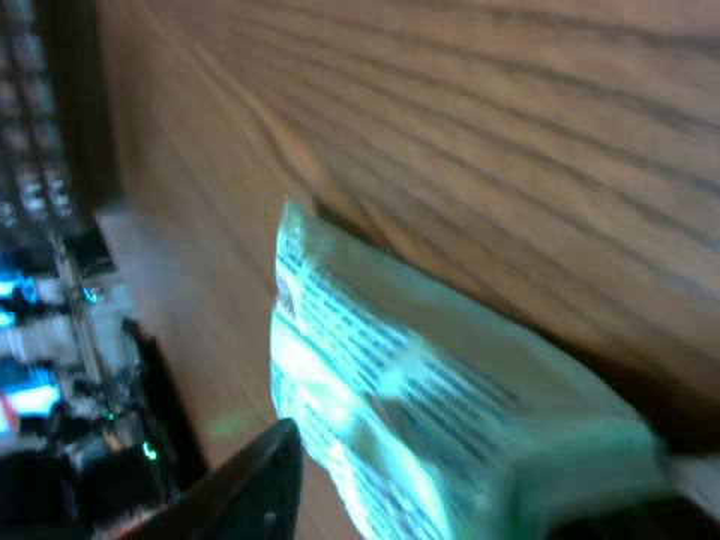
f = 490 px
Operator: I'm teleoperating. How do I nudge the gripper in its own frame to get to the green packet?
Robot: 0.008 m right; 0.013 m up; 0.011 m back
